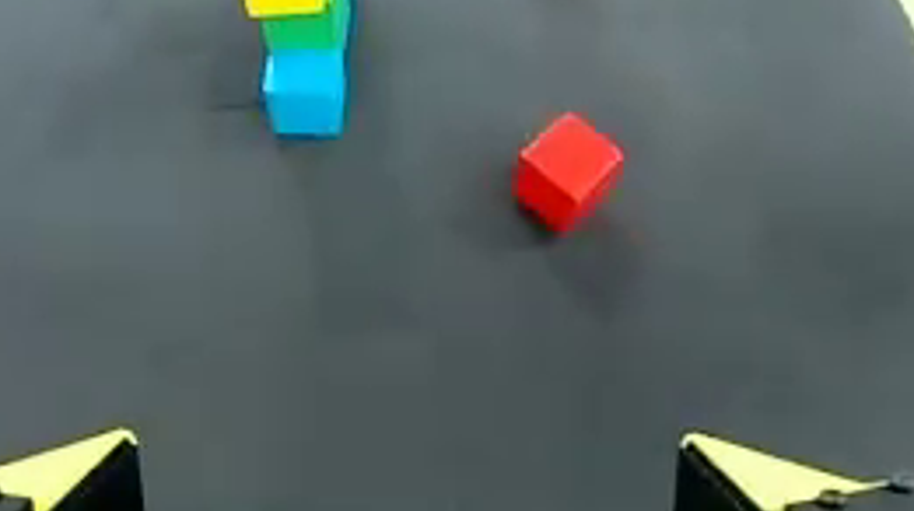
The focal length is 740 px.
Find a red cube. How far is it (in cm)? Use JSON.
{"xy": [569, 162], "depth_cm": 28.1}
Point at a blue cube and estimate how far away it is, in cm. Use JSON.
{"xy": [306, 82], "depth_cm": 30.3}
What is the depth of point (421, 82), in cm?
33.9
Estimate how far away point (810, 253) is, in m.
0.286
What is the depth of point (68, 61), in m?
0.351
